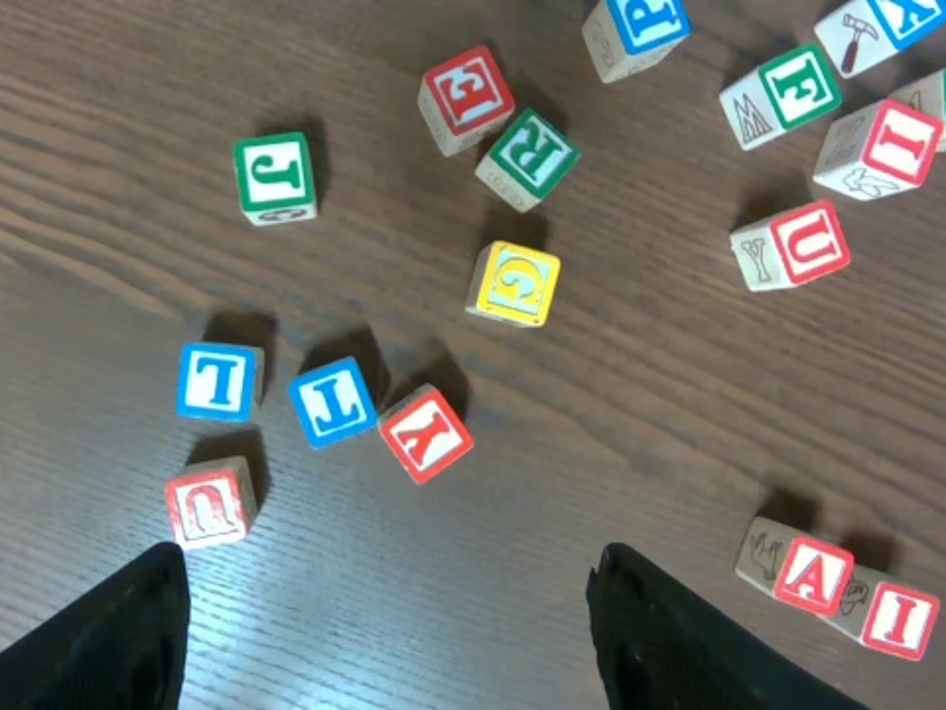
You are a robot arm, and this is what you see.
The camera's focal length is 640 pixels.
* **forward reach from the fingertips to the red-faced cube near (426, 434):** 15.5 centimeters.
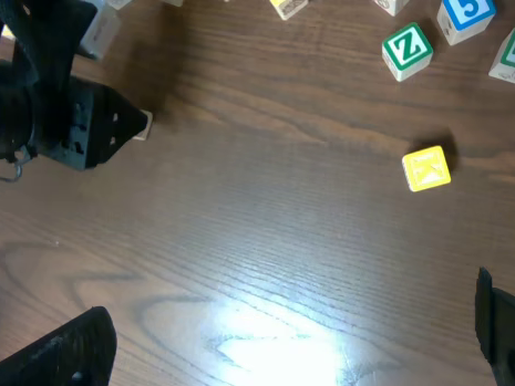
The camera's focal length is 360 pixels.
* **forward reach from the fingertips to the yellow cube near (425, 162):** 20.0 centimeters.
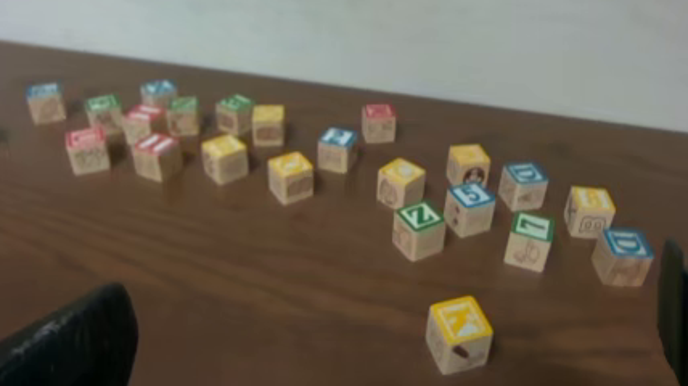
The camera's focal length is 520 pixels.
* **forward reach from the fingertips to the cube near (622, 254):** 23.4 centimeters.
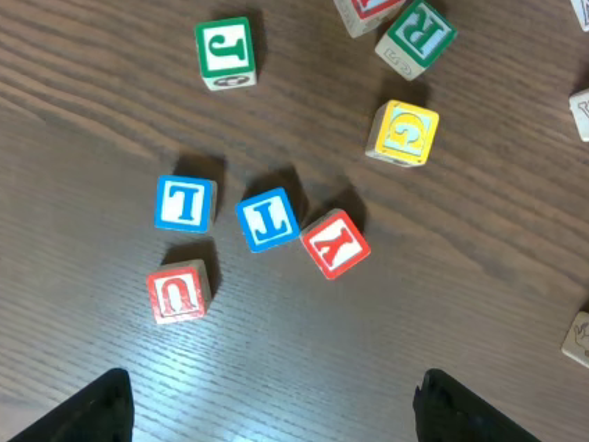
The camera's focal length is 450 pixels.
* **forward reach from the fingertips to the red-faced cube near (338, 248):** 15.8 centimeters.
